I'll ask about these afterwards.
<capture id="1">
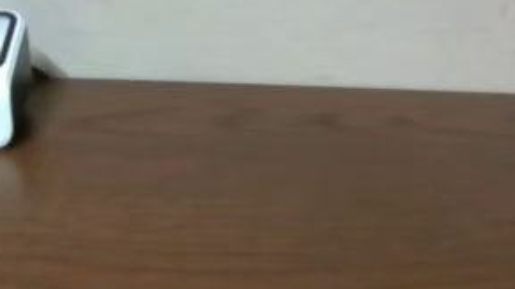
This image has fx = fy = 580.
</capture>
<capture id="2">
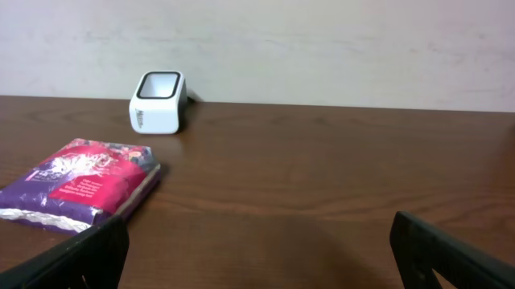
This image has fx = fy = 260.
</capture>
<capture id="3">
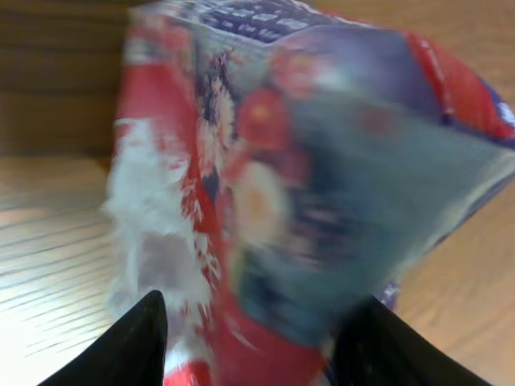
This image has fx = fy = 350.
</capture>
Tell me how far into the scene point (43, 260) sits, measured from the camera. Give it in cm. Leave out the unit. 14
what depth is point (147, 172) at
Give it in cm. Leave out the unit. 14
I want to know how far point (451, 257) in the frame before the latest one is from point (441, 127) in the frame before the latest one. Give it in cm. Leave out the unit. 55
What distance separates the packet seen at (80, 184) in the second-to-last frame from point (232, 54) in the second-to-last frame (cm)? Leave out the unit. 39
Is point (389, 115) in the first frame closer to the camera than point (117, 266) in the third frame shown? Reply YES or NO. NO
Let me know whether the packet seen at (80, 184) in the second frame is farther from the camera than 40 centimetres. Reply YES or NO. NO
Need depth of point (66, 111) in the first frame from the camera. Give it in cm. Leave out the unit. 53
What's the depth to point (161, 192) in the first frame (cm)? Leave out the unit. 42
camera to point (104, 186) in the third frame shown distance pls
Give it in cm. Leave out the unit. 15
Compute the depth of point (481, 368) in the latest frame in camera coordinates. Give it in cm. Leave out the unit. 41
